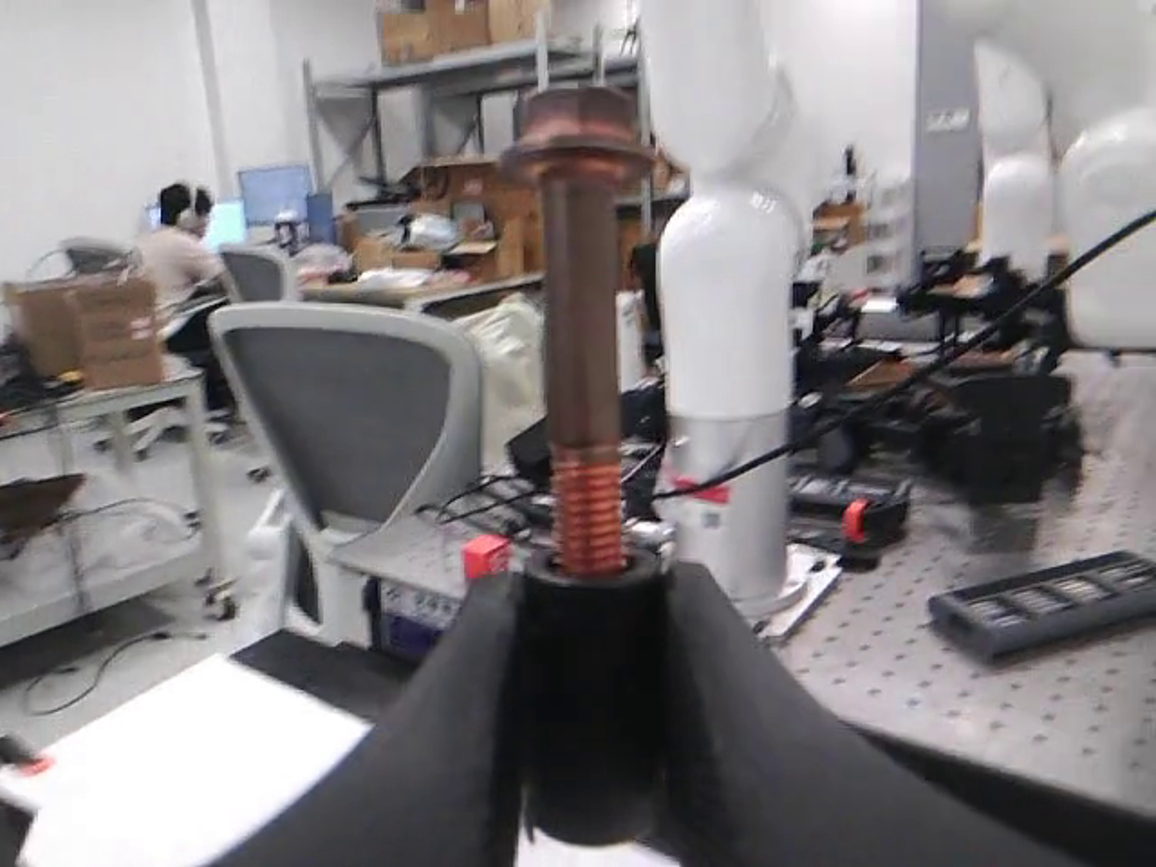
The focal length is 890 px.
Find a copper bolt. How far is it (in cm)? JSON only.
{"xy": [582, 307], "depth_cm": 10.2}
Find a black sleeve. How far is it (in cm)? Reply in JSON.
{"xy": [589, 777], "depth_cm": 10.2}
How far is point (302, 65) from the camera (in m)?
4.21
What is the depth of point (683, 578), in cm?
11.2
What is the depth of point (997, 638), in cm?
61.2
